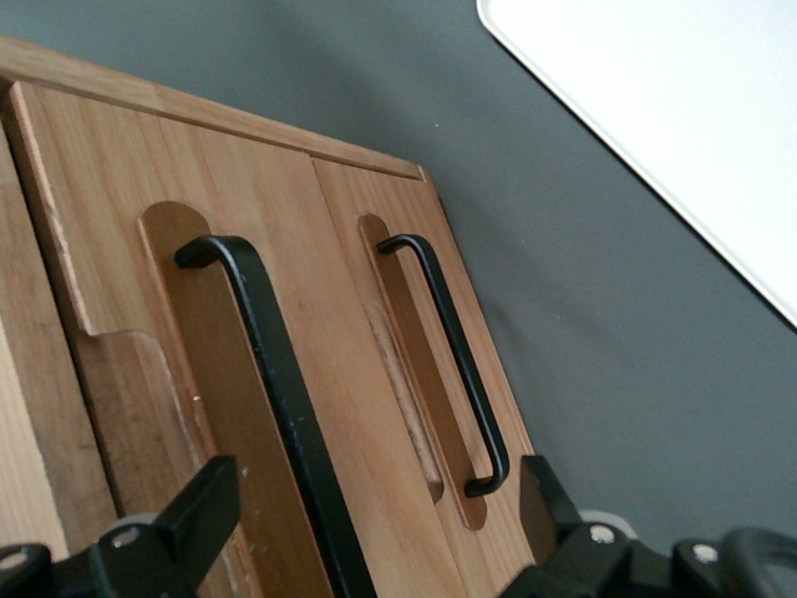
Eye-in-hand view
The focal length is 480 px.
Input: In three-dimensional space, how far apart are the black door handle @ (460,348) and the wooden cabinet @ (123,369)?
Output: 18.8 cm
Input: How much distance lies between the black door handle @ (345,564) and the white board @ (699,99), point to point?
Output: 35.9 cm
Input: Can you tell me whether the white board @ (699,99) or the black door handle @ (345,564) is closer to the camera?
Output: the black door handle
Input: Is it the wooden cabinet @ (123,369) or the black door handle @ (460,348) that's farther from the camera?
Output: the black door handle
